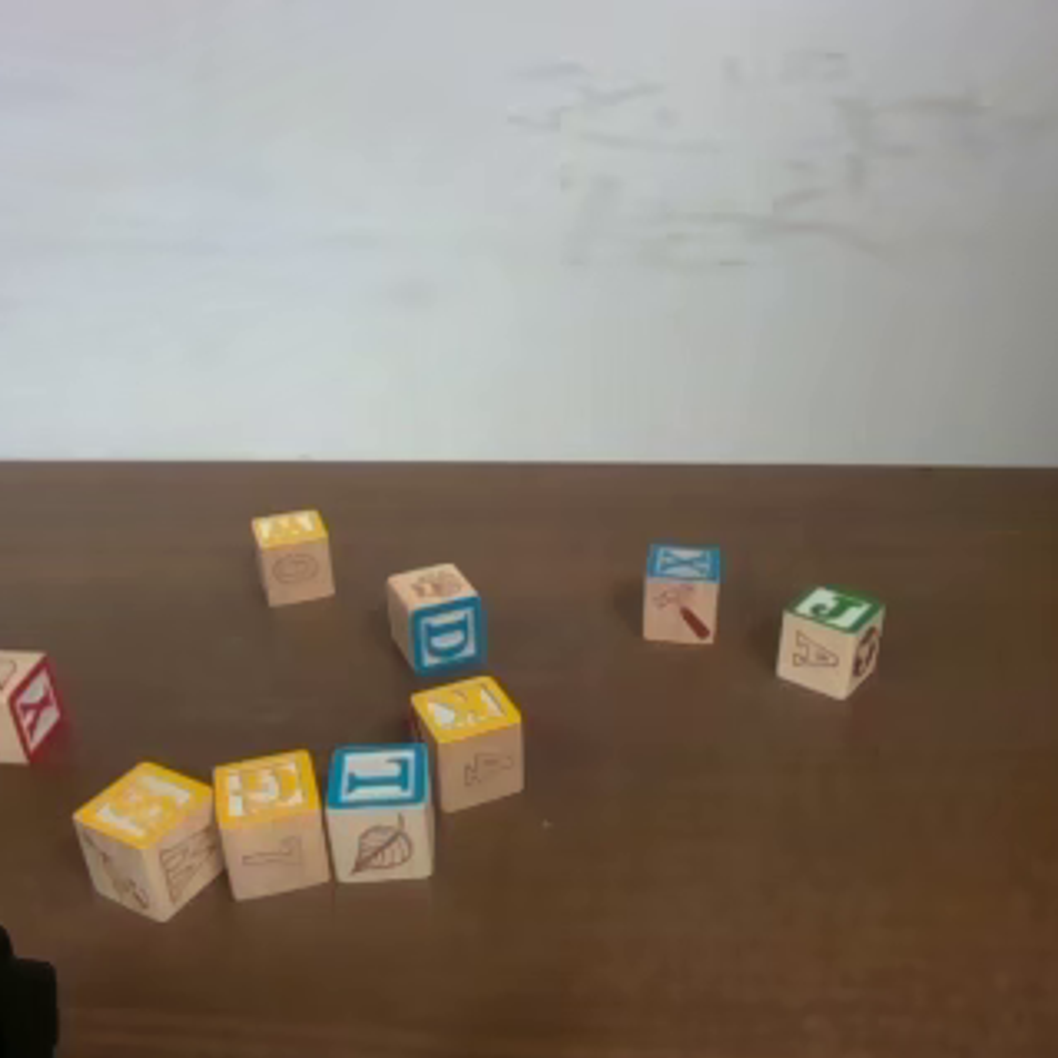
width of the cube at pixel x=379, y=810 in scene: 1.2 inches
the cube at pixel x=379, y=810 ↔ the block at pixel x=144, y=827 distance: 2.7 inches
